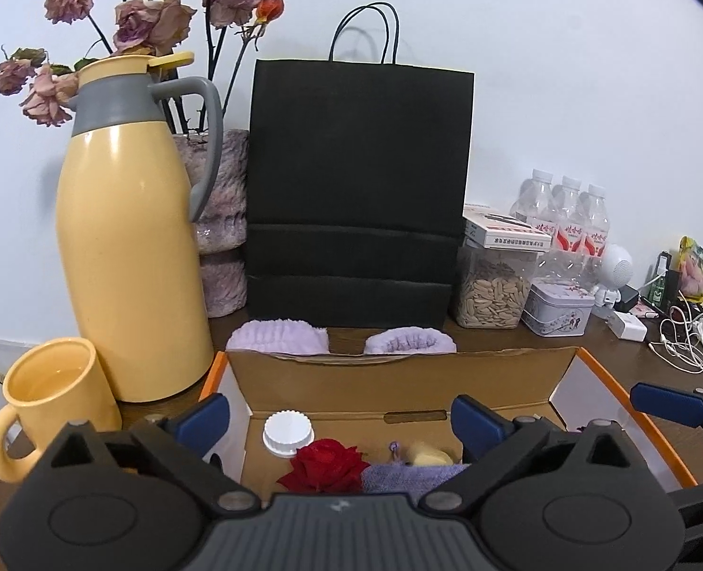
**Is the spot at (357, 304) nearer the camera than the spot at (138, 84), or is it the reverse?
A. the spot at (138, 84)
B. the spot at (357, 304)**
A

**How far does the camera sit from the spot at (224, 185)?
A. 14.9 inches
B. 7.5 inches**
A

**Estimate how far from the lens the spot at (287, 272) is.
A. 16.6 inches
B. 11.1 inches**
A

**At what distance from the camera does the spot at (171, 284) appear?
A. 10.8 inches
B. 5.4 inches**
A

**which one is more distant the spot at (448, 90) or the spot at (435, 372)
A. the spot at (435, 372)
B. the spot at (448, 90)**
B

